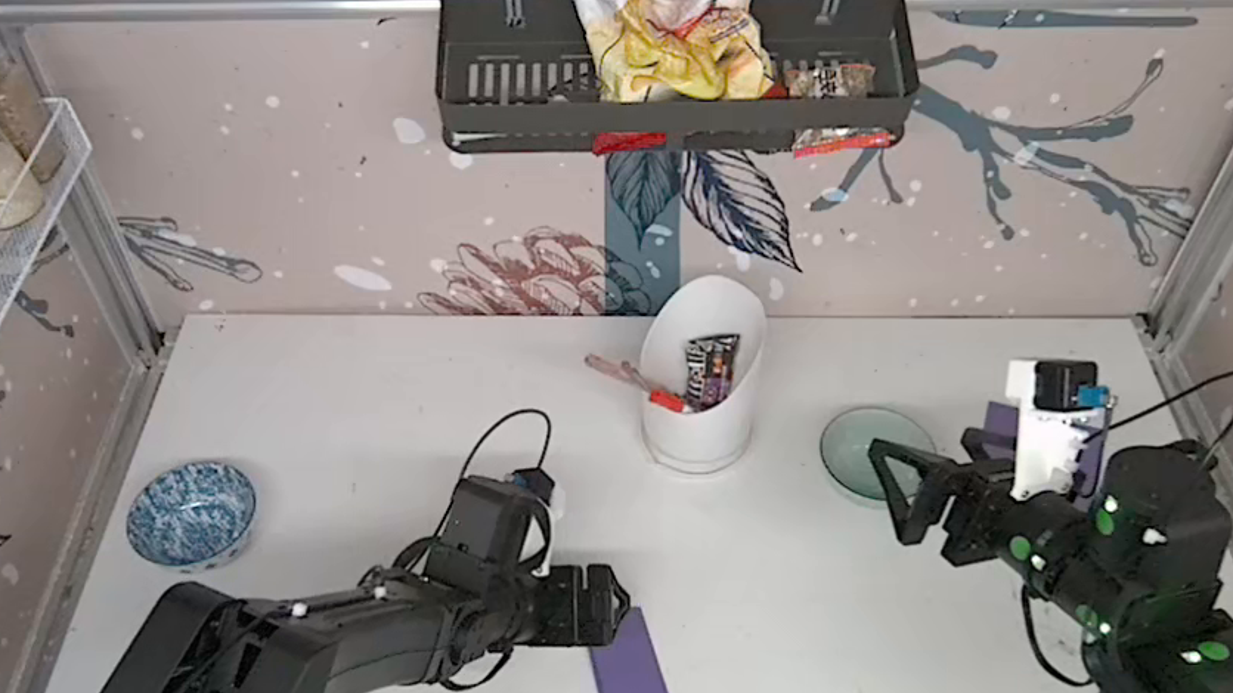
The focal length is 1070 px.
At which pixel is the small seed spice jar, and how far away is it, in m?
(11, 93), 0.861 m
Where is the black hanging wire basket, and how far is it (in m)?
(514, 70), 0.961 m
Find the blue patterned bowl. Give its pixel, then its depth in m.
(195, 516), 1.066 m
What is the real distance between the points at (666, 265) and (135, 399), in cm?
63.7
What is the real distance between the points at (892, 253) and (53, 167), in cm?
86.2
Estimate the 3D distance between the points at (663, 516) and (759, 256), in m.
0.345
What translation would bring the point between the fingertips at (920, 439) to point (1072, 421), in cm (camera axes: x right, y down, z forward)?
6.3, -1.4, -11.4
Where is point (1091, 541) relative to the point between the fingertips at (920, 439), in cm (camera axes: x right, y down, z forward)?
5.4, 5.7, -15.9
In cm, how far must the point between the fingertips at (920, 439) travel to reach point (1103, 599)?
18.9
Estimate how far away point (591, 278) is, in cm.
124.6
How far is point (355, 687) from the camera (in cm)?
61.5
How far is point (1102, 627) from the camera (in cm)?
65.0
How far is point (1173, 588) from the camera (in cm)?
60.1
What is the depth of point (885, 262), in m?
1.236
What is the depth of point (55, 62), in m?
1.020
